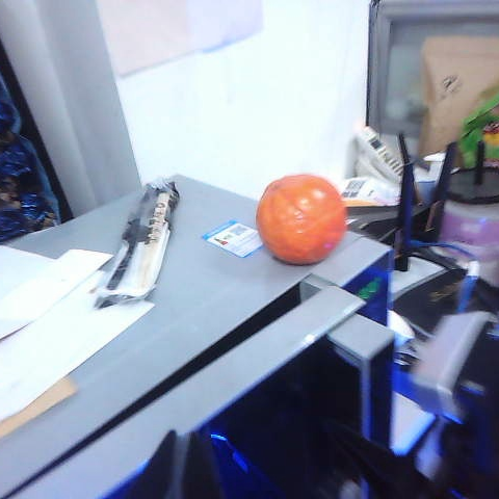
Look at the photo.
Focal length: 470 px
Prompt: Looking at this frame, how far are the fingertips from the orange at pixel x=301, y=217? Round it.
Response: 29 cm away.

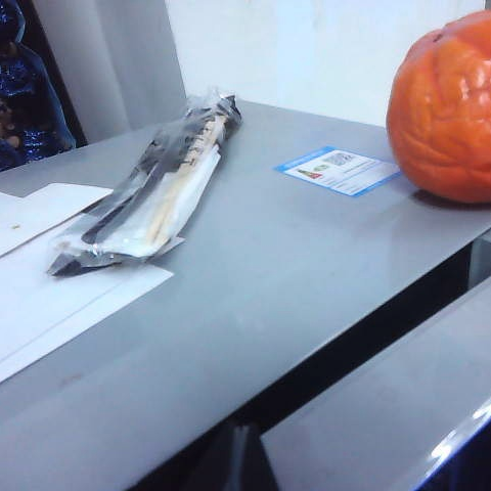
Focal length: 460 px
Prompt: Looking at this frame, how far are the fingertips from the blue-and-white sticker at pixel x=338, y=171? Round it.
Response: 18 cm away.

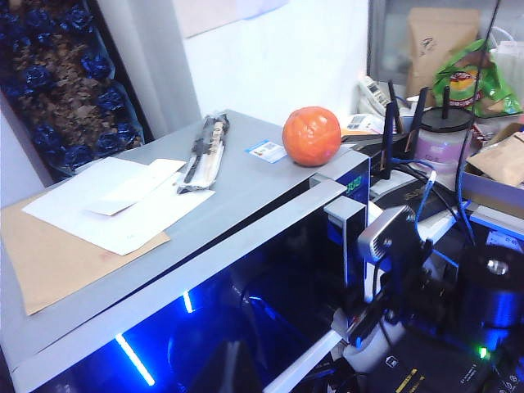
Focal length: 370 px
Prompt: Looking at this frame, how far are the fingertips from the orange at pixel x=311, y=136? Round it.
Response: 38 cm away.

